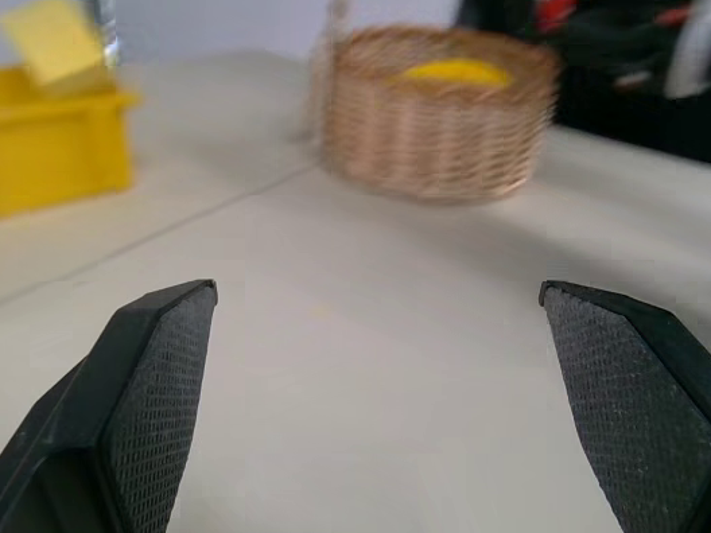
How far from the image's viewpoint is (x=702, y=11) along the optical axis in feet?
0.977

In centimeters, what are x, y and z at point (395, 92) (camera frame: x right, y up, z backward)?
(2.9, 12.9, -39.3)

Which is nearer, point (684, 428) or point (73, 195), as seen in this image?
point (684, 428)

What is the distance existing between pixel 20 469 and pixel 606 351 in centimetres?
8.0

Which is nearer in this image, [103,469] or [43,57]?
[103,469]

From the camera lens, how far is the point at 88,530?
0.194 ft

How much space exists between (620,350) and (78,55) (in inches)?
15.60

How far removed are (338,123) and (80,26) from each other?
0.665 feet

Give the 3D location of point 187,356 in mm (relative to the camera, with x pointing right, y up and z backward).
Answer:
(-27, -15, -85)

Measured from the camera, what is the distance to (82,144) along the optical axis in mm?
386

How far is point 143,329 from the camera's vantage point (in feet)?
0.236

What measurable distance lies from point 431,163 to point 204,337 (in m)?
0.354

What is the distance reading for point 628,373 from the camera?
0.077 meters

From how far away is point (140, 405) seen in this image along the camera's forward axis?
66 millimetres

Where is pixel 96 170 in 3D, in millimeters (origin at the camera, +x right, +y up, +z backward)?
(-202, 75, -404)

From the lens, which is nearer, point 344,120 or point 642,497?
point 642,497

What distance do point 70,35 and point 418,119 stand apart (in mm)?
257

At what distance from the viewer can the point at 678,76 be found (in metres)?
0.316

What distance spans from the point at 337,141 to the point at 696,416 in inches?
16.02

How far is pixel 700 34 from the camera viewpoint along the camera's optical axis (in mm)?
300

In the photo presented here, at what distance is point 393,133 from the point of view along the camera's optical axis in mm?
409
